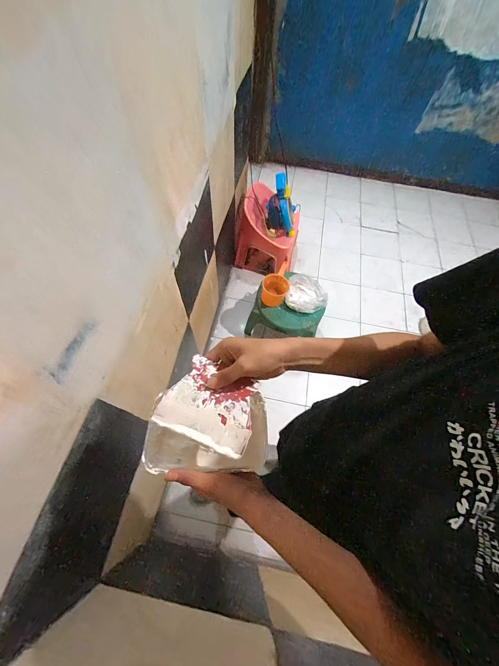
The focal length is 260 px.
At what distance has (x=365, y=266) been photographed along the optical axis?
1.895m

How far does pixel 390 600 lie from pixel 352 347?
0.289 meters

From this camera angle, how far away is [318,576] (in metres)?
0.302

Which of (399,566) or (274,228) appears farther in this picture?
(274,228)

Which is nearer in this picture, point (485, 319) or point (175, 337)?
point (485, 319)

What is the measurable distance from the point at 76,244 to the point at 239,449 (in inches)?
15.16

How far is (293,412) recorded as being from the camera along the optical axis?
1.363 meters

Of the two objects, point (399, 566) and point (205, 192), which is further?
point (205, 192)

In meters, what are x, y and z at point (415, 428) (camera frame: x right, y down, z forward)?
(0.232, 0.133, 0.360)

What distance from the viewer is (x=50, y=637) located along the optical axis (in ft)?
1.483

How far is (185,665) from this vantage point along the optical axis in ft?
1.574

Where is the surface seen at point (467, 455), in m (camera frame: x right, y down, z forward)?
(0.173, 0.097, 0.205)

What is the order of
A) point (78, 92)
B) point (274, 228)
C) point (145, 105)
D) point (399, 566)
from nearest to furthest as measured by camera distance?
1. point (399, 566)
2. point (78, 92)
3. point (145, 105)
4. point (274, 228)

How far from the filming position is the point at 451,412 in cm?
34.3

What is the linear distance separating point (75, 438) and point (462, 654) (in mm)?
557

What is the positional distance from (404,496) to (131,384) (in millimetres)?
581

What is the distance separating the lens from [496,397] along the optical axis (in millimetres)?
321

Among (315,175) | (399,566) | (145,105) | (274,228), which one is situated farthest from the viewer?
(315,175)

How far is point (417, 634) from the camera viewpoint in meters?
0.252

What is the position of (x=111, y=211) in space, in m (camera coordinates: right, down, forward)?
(-0.237, -0.207, 0.442)

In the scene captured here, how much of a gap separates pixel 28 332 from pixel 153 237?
0.350 m

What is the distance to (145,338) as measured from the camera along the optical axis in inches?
26.32

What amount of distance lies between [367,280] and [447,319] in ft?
5.760
